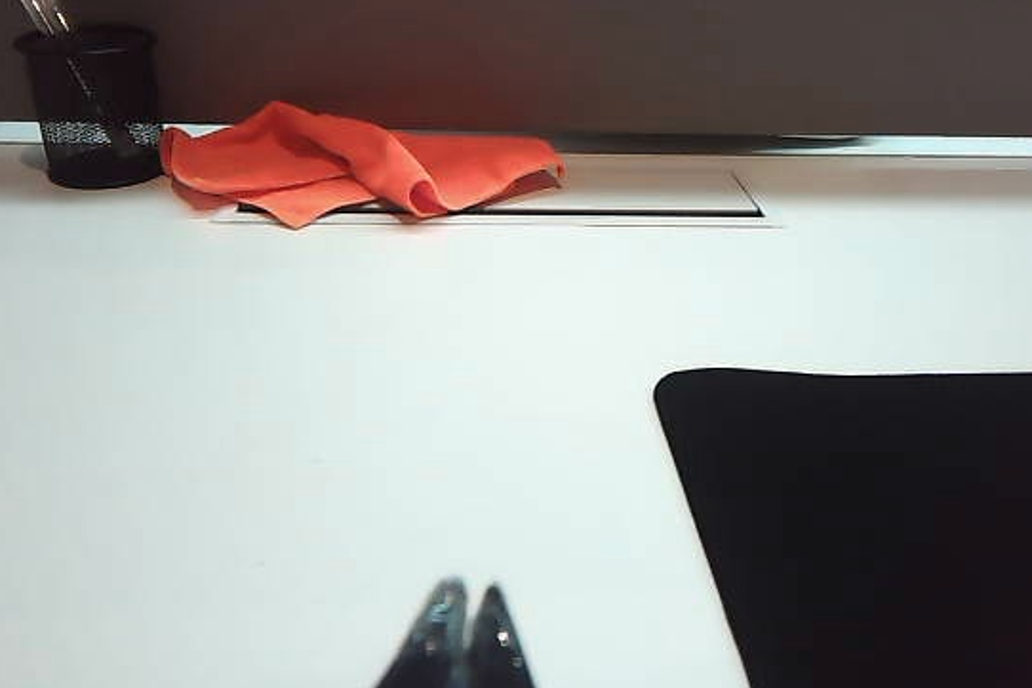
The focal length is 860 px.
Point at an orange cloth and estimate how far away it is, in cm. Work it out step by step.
Location: (358, 164)
Opposite edges: (161, 147), (519, 198)
Apparent size = √((519 − 161)² + (198 − 147)²) = 362 px
True size ≈ 26.5 cm
Distance = focal length × true size ÷ apparent size = 860 × 26.5 ÷ 362 = 63.0 cm
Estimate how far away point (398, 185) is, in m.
0.59
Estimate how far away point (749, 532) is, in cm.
33.6
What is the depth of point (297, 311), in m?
0.48
